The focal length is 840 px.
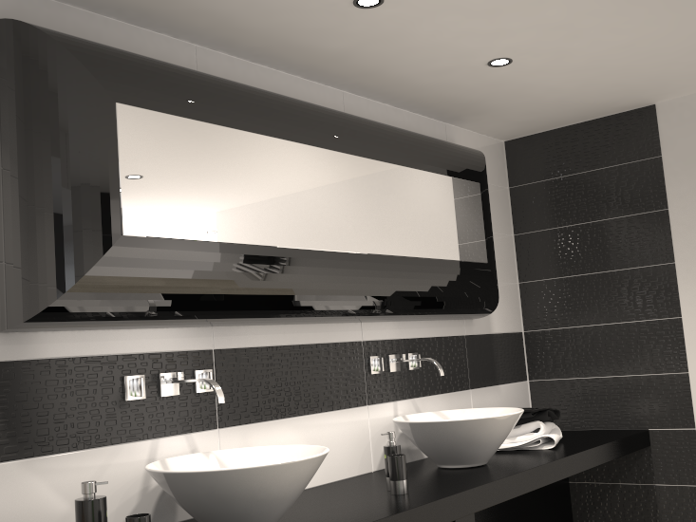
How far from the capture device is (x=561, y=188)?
4692mm

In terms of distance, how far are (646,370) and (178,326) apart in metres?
2.63

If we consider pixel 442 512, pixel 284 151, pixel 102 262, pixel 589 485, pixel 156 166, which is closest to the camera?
pixel 102 262

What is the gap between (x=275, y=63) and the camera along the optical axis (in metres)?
3.37

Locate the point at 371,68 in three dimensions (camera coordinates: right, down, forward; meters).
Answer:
(0.10, -0.81, 3.53)

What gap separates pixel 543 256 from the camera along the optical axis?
4748 mm

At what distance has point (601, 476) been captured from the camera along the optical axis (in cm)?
448

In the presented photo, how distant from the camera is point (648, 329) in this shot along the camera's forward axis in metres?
4.35

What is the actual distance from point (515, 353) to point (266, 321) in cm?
206

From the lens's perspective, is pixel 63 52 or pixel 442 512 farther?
pixel 442 512

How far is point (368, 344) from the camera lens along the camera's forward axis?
145 inches

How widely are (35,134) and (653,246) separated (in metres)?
3.19

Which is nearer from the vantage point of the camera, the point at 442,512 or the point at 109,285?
the point at 109,285

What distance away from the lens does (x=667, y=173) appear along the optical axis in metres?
4.33

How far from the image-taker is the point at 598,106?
14.3 ft

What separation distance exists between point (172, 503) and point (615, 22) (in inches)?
93.9

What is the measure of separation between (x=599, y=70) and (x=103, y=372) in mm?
2527

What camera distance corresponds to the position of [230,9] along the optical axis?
9.29 feet

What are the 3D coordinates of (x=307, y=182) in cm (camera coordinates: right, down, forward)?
(-15, -29, 310)

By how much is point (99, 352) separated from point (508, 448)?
6.78 ft

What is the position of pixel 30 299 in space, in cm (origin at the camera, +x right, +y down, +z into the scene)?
(-86, 10, 231)

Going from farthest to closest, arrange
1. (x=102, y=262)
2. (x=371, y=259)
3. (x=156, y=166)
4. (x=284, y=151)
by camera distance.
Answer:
(x=371, y=259), (x=284, y=151), (x=156, y=166), (x=102, y=262)

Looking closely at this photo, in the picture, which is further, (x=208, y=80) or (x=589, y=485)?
(x=589, y=485)
